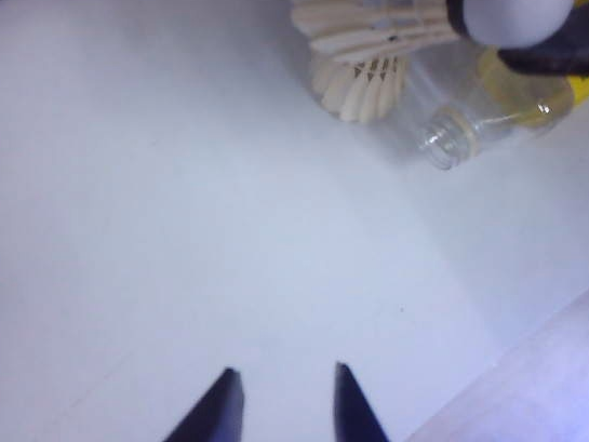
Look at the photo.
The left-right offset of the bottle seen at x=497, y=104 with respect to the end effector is 91 mm to the right.
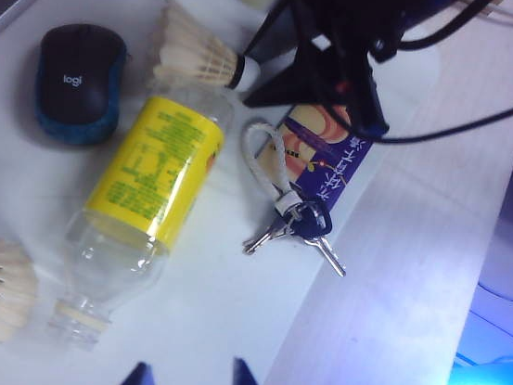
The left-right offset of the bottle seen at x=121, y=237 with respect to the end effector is 55 mm to the left.
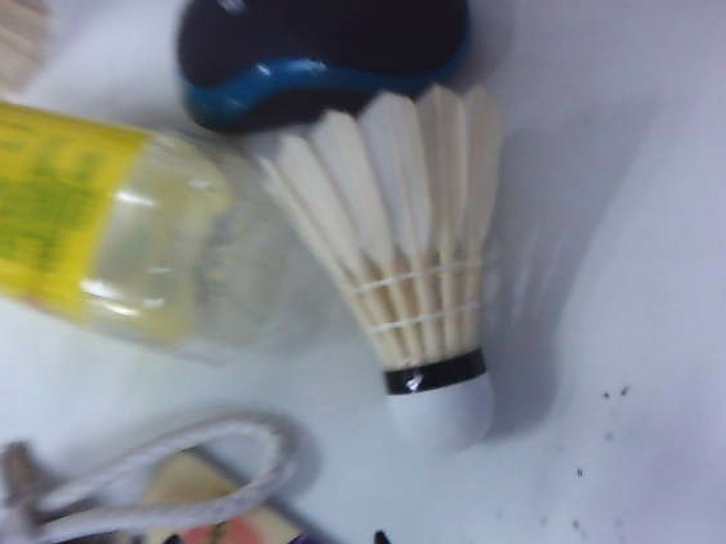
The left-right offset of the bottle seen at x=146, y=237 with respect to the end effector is 40 mm to the left.
